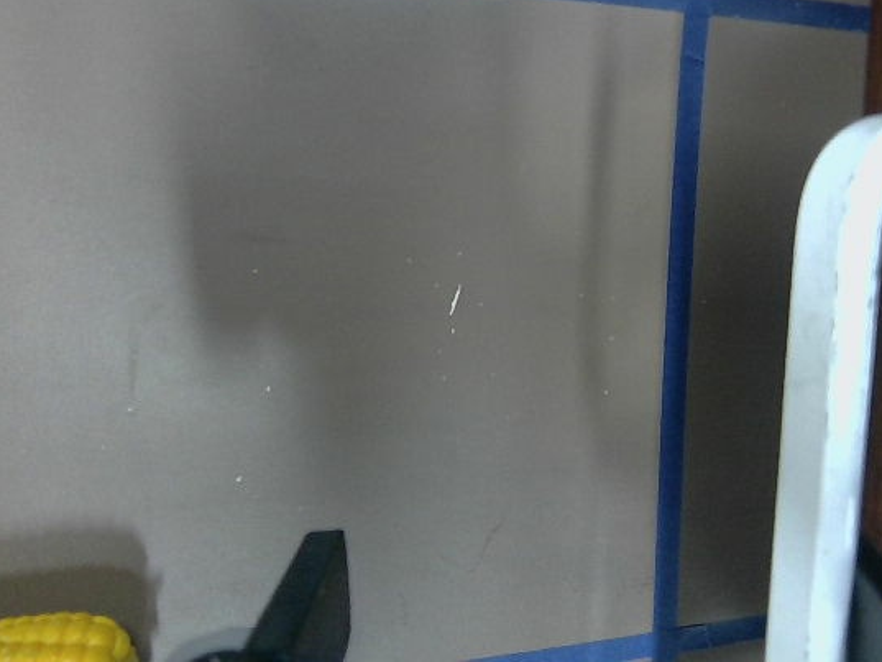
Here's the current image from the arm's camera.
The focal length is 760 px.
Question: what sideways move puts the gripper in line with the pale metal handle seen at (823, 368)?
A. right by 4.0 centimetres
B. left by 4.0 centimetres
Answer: A.

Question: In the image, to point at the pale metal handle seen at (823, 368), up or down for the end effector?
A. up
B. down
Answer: A.

